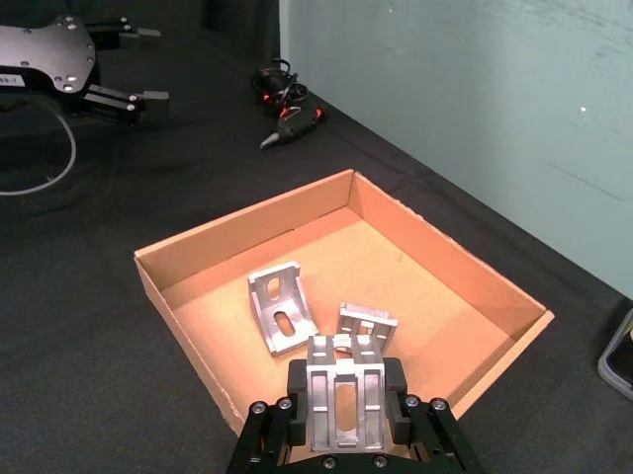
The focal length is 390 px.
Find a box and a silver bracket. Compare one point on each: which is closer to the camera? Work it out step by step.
Box: at (366, 251), depth: about 34.3 cm
Silver bracket: at (289, 303), depth: about 27.5 cm
Compare the depths: 27.5 < 34.3
Closer to the camera: silver bracket
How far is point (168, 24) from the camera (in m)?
0.788
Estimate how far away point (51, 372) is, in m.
0.230
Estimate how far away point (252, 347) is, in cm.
26.0
